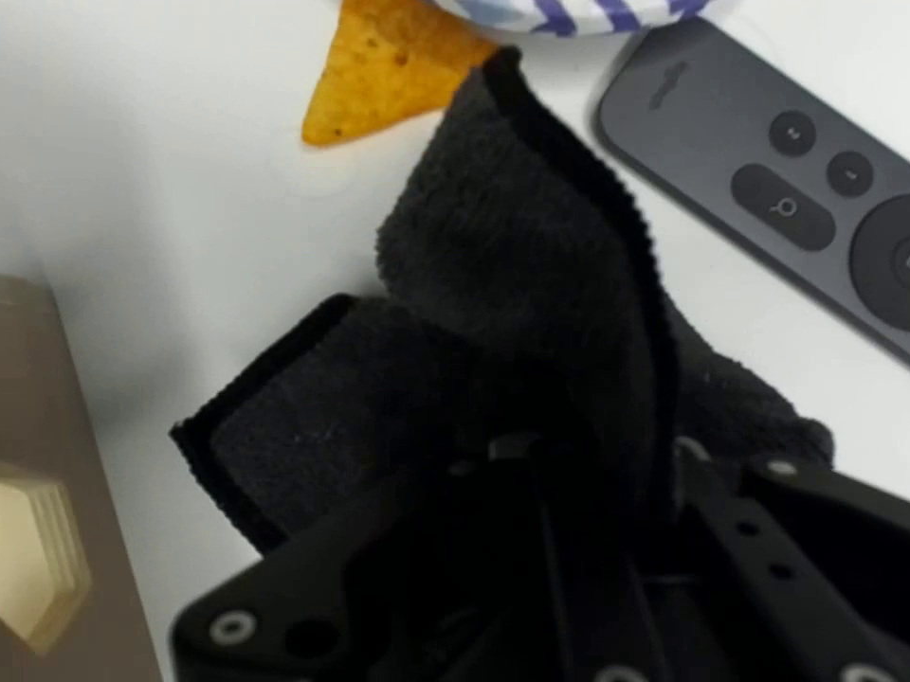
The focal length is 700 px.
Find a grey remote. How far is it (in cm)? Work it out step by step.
Pixel: (816, 198)
Edge pixels: (785, 274), (878, 140)
Size in the image = √((878 - 785)² + (274 - 140)²) = 163 px
Physical size ≈ 4.8 cm
Distance from the camera = focal length × physical size / size in the image = 700 × 4.8 / 163 = 20.6 cm
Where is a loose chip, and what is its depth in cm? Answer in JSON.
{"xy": [390, 71], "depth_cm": 19.9}
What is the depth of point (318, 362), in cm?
15.6
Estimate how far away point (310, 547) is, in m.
0.099
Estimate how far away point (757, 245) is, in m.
0.196
